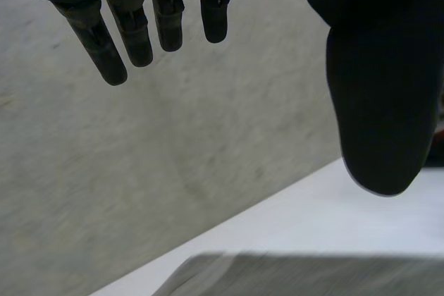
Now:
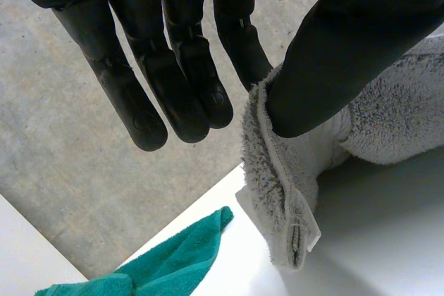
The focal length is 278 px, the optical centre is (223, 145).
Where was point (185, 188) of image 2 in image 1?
[60, 288]
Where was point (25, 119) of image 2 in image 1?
out of view
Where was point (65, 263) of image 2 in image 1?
out of view
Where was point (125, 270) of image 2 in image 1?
out of view
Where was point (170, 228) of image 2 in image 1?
out of view
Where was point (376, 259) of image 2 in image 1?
out of view
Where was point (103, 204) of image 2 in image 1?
out of view
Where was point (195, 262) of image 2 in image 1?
out of view
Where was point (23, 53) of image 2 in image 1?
out of view
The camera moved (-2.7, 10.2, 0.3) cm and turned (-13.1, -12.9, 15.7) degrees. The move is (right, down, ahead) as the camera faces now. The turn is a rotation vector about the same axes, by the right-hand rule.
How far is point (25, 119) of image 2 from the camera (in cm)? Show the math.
Match in image 1: out of view, so can't triangulate
Depth by eye ≈ 55.1 cm
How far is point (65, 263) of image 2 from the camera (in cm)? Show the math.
Match in image 1: out of view, so can't triangulate
Depth by eye ≈ 56.1 cm
